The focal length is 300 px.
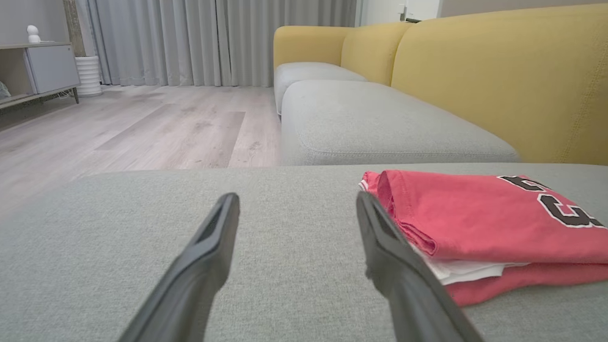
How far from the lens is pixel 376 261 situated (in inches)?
3.29

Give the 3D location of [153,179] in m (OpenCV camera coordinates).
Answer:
(-0.216, 0.012, 0.418)

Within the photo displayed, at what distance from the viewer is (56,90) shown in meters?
2.187

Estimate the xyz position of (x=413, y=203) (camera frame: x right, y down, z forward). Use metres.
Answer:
(0.104, 0.031, 0.286)

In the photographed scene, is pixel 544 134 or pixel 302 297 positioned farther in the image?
pixel 544 134

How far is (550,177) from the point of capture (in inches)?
17.85

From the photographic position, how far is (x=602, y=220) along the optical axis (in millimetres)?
330

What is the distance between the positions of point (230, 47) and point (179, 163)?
8.194ft

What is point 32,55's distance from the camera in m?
1.937

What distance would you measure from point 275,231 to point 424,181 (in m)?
0.156

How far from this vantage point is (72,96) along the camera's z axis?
2.704m

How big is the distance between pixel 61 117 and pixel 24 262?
7.832ft

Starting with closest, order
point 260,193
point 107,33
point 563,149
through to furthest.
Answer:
point 260,193 < point 563,149 < point 107,33

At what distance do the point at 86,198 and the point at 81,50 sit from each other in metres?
3.173

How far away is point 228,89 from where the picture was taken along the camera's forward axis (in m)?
3.304

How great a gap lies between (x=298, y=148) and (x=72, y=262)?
1.706 ft

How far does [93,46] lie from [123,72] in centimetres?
40.0

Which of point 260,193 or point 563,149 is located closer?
point 260,193

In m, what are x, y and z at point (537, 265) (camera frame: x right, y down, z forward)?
(0.186, 0.075, 0.235)

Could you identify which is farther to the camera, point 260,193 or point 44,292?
point 260,193

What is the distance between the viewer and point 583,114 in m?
0.653

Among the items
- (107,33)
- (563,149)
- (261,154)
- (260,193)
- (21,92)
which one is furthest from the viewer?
(107,33)

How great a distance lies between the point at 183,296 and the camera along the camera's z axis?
0.063 meters
